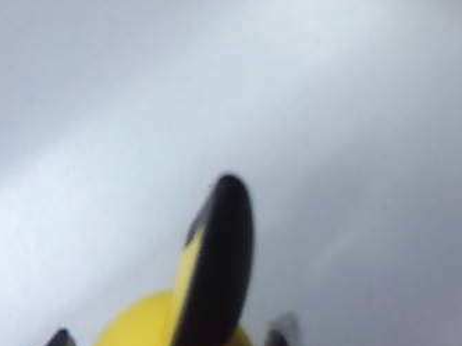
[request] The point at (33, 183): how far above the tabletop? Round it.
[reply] 0 inches
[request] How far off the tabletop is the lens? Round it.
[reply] 6 inches
